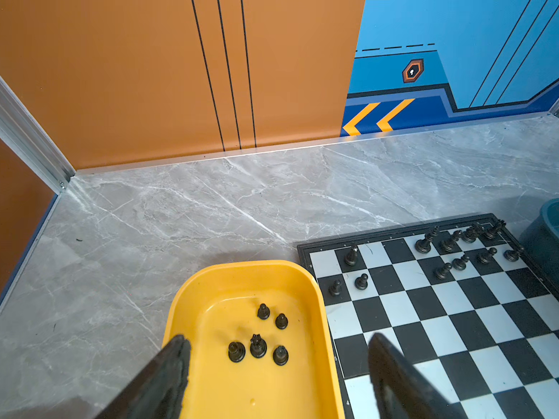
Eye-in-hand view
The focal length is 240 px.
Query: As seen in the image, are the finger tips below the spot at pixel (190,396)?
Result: no
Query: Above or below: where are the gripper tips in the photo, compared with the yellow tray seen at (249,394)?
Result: above
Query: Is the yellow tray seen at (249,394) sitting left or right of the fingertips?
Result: left
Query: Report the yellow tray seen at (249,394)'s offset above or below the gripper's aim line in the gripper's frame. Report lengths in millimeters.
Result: down 194 mm
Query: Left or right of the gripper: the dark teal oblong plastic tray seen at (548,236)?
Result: right
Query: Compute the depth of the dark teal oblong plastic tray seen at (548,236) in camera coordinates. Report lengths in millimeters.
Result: approx. 313 mm
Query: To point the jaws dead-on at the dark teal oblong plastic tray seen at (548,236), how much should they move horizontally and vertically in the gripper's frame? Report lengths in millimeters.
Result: right 355 mm and down 81 mm
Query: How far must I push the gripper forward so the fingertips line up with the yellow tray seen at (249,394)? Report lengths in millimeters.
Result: approx. 88 mm
